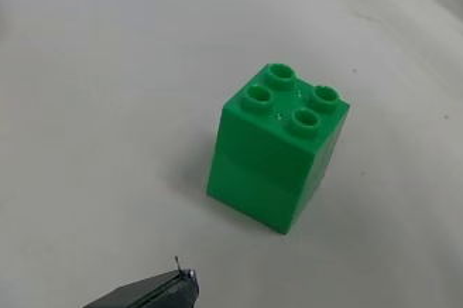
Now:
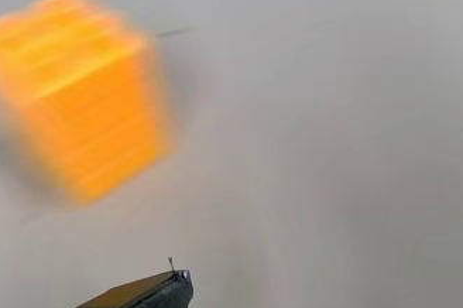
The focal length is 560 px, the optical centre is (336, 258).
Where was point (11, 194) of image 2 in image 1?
out of view
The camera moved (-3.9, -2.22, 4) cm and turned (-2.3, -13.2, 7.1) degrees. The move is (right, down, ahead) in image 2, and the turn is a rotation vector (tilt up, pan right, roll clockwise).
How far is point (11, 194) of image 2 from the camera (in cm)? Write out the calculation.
In image 1: out of view, so can't triangulate
Depth ≈ 16.9 cm
